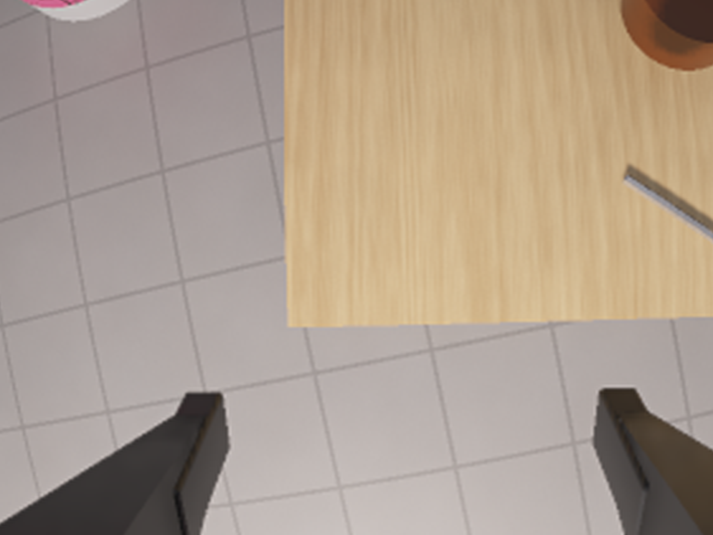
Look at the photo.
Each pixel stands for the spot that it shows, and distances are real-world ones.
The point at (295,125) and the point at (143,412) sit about 10.8 centimeters from each other.
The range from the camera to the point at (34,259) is 25.5 centimeters.
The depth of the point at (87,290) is 25.1 centimeters.
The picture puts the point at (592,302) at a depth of 22.2 centimeters.
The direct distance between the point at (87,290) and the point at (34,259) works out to 2.5 centimeters.
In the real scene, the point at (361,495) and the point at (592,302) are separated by 9.4 centimeters, point to point.
